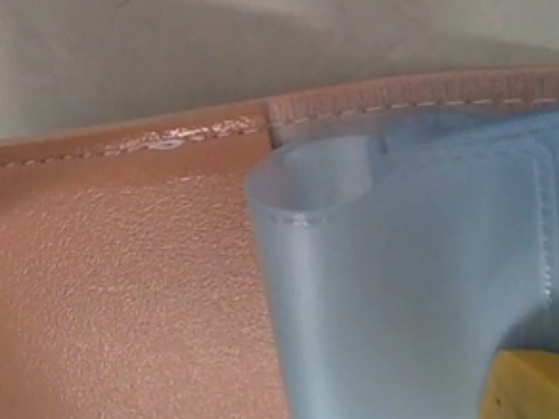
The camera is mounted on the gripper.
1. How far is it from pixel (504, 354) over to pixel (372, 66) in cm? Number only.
3.8
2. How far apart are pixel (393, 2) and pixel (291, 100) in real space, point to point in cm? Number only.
1.7
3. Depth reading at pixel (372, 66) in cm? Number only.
9.5
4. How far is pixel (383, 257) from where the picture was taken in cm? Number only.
9.0
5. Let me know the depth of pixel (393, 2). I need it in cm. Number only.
8.9
